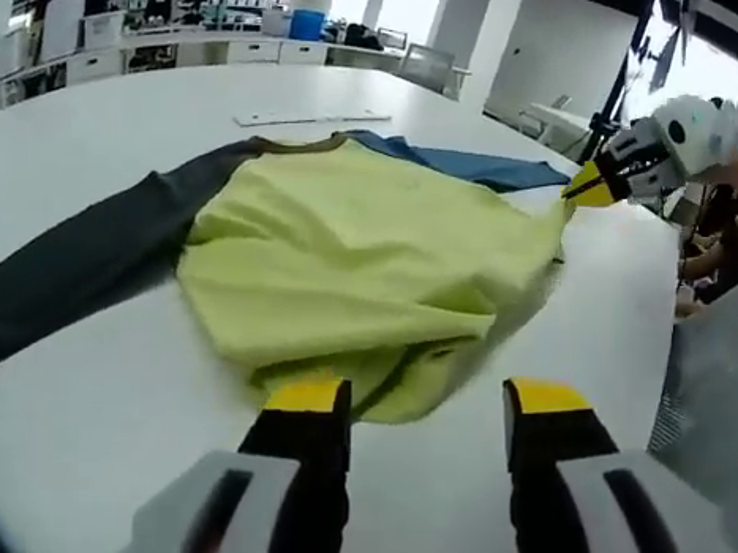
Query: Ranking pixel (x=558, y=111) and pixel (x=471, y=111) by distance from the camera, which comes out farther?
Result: pixel (x=558, y=111)
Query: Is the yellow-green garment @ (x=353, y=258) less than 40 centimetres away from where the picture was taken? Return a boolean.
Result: True
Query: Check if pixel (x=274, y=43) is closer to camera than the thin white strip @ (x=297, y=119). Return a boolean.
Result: False
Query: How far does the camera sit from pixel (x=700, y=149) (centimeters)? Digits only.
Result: 15.8
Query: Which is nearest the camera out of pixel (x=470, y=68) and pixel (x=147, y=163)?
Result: pixel (x=147, y=163)
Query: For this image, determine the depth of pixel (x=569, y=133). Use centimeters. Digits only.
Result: 179.6
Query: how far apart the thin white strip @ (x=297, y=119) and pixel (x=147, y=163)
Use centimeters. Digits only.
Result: 26.0
